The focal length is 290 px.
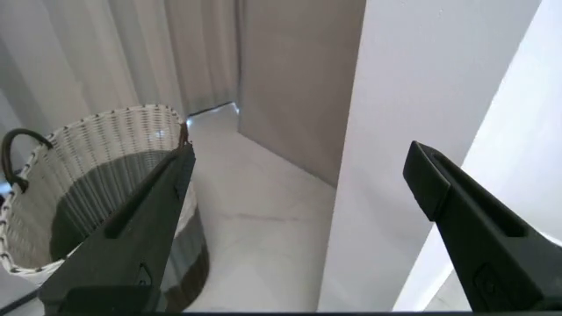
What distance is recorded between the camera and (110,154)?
79.3 cm

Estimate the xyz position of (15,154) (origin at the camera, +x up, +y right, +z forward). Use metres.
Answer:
(0.016, -1.075, 1.134)

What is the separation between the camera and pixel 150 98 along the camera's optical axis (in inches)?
55.96

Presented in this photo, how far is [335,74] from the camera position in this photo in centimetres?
102.6

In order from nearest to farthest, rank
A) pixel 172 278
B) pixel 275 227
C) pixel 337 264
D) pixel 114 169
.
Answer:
pixel 337 264
pixel 172 278
pixel 114 169
pixel 275 227

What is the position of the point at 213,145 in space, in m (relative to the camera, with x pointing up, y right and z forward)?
(0.068, -0.331, 1.435)

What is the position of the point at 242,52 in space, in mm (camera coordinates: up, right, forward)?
(506, -173, 1342)

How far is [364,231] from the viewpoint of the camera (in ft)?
1.220

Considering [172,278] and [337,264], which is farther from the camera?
[172,278]

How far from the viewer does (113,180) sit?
0.825 meters

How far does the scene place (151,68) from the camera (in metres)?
1.365

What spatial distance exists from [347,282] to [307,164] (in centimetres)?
82.2

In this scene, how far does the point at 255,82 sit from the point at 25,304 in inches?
44.18

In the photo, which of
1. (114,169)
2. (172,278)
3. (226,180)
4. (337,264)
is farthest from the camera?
(226,180)

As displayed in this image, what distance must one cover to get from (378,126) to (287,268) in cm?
68.9

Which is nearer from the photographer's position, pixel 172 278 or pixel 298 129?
pixel 172 278

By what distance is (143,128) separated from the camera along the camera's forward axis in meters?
0.831

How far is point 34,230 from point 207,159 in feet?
2.720

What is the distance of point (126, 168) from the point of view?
0.843 meters

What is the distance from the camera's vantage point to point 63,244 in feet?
2.066

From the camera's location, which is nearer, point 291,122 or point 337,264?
point 337,264

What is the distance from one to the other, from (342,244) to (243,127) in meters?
1.165

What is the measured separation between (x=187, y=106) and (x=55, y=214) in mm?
1071
